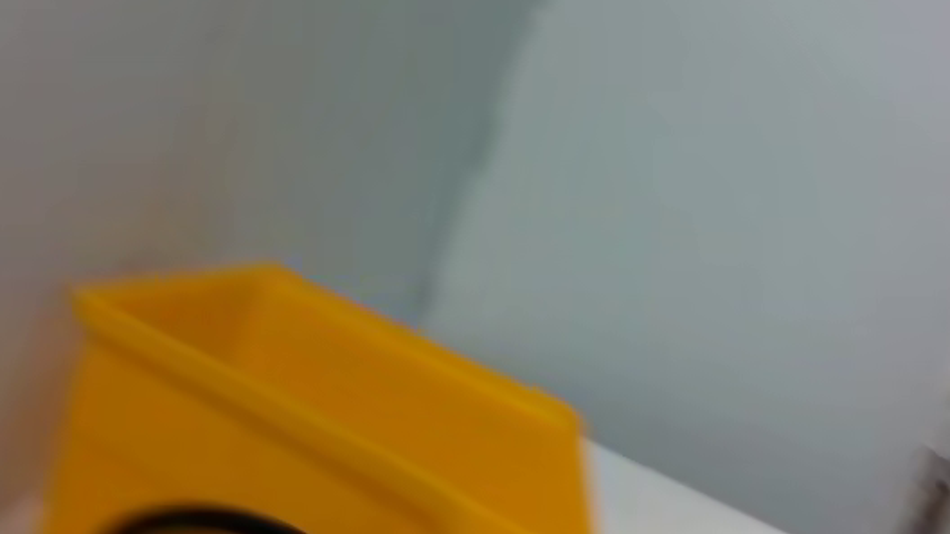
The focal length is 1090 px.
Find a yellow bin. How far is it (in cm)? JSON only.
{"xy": [250, 391], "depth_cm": 41.5}
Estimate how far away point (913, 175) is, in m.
0.83
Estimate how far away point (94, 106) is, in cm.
44.6
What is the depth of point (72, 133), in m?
0.44
